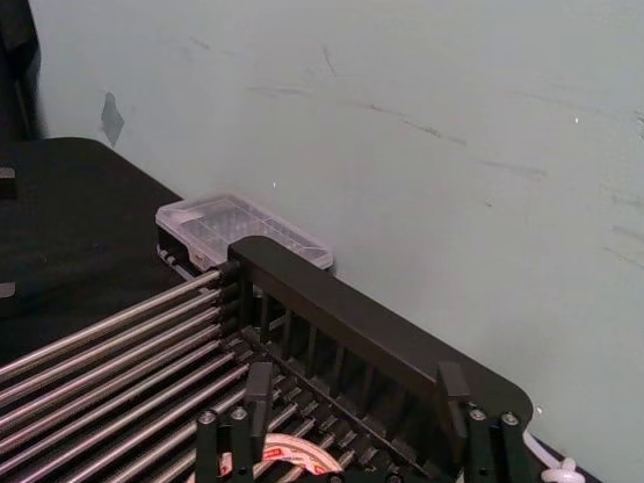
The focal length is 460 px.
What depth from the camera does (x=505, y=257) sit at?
0.297 metres

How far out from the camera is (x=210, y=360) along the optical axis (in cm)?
33.7

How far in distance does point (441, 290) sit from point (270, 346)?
13.4 centimetres

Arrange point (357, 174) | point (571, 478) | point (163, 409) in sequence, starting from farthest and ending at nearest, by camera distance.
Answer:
point (357, 174) → point (163, 409) → point (571, 478)

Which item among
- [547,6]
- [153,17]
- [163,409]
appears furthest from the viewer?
[153,17]

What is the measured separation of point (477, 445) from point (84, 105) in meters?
0.754

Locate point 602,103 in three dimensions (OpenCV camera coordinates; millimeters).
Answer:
(148, -72, 233)

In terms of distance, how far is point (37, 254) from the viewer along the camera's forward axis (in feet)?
1.437

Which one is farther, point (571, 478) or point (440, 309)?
point (440, 309)

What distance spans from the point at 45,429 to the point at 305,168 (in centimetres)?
26.6

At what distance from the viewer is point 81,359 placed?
10.00 inches

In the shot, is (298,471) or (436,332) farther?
(436,332)

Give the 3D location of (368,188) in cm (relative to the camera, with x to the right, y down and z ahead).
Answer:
(3.7, -4.2, 36.4)

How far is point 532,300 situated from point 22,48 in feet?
2.861

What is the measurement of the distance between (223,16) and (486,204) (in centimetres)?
30.4

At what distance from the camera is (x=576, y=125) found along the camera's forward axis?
24.5cm

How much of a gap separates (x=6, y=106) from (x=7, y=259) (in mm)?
492

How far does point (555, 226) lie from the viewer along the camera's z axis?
0.269 metres

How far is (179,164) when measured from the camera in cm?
56.5

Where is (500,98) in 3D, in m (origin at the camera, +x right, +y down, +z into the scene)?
(0.107, -0.086, 0.269)

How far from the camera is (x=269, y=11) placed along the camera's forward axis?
38.4cm

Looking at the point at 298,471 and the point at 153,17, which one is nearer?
the point at 298,471

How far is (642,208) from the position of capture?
9.20 inches
